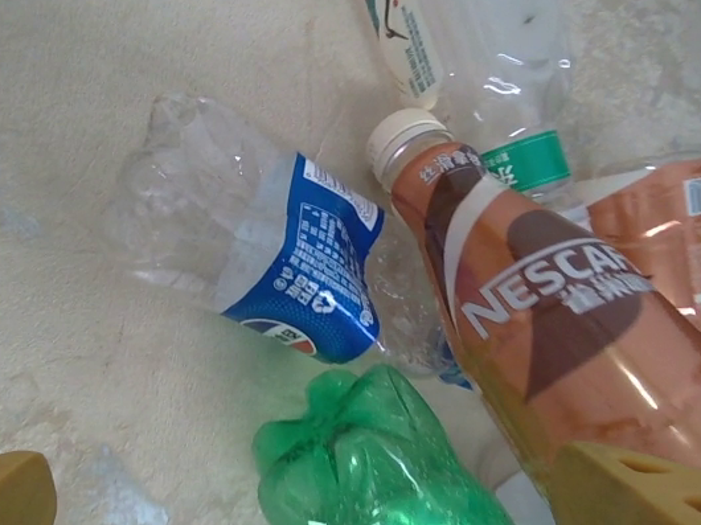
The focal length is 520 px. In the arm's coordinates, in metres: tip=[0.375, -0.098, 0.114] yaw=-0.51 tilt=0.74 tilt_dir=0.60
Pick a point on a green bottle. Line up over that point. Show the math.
Green bottle: at (390, 496)
Going straight down, the gripper lands at: (193, 427)
Offset right in the image ≈ 0.043 m
Offset up in the image ≈ -0.015 m
Image right, in the arm's axes = (cos(yaw), sin(yaw)) = (cos(-0.51), sin(-0.51)) = (0.873, -0.488)
Image up, in the arm's axes = (-sin(yaw), cos(yaw)) = (0.488, 0.873)
Move = offset right × image right + offset up × image up = 0.043 × (0.873, -0.488) + (-0.015) × (0.488, 0.873) = (0.030, -0.034) m
New position = tip + move = (0.375, -0.098) + (0.030, -0.034) = (0.405, -0.132) m
Distance to move = √(0.030² + (-0.034)²) = 0.045 m
Lined up to begin with (within 0.02 m)? 0.045 ≥ 0.02, so no
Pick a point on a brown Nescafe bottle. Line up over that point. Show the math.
Brown Nescafe bottle: at (536, 324)
Going straight down, the gripper lands at: (193, 427)
Offset right in the image ≈ 0.071 m
Offset up in the image ≈ 0.031 m
Image right, in the arm's axes = (cos(yaw), sin(yaw)) = (cos(-0.51), sin(-0.51)) = (0.873, -0.488)
Image up, in the arm's axes = (-sin(yaw), cos(yaw)) = (0.488, 0.873)
Move = offset right × image right + offset up × image up = 0.071 × (0.873, -0.488) + 0.031 × (0.488, 0.873) = (0.077, -0.008) m
New position = tip + move = (0.375, -0.098) + (0.077, -0.008) = (0.452, -0.106) m
Distance to move = √(0.077² + (-0.008)²) = 0.077 m
Lined up to begin with (within 0.02 m)? 0.077 ≥ 0.02, so no
